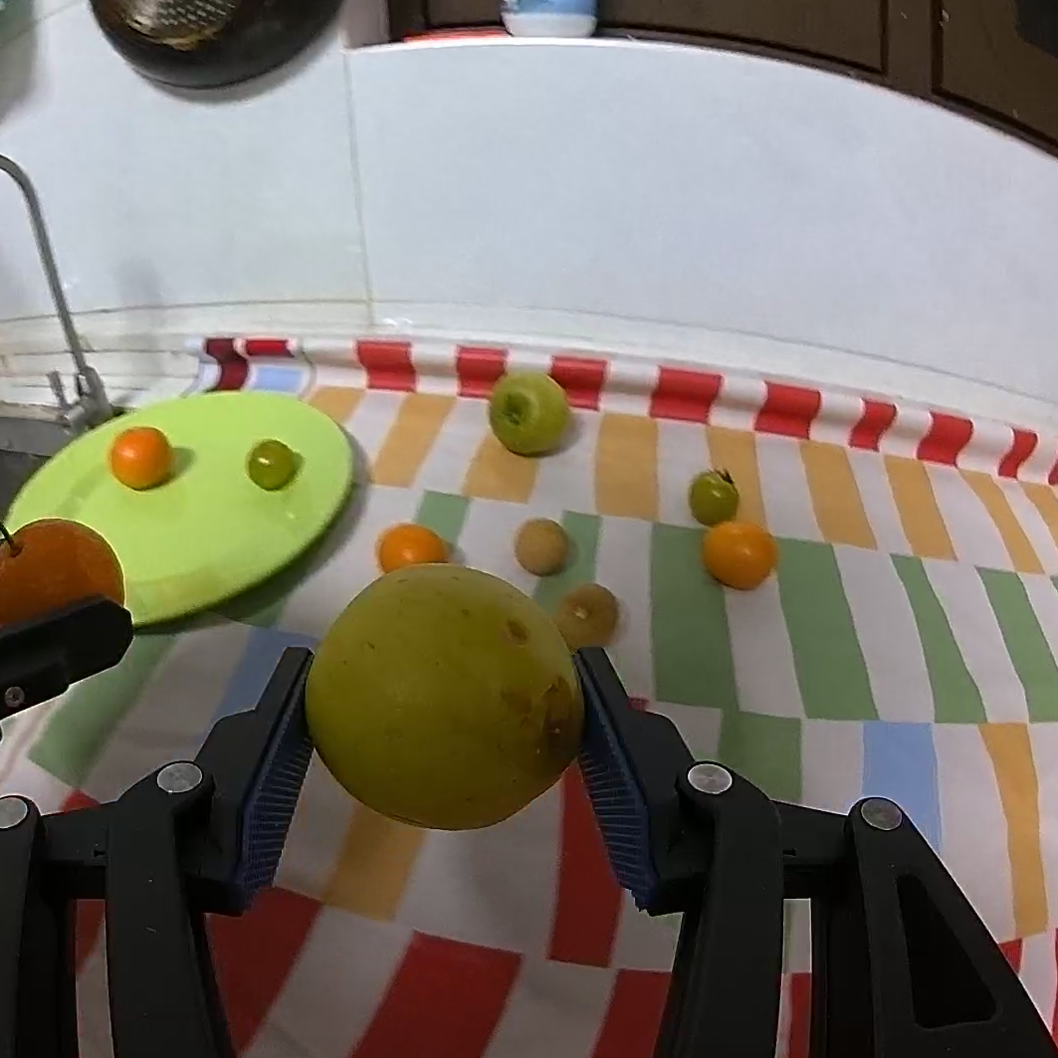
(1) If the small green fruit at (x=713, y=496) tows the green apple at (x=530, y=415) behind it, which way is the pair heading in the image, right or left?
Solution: Right.
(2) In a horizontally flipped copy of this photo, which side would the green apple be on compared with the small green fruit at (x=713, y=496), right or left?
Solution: Right.
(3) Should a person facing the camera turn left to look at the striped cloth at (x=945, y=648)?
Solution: Yes.
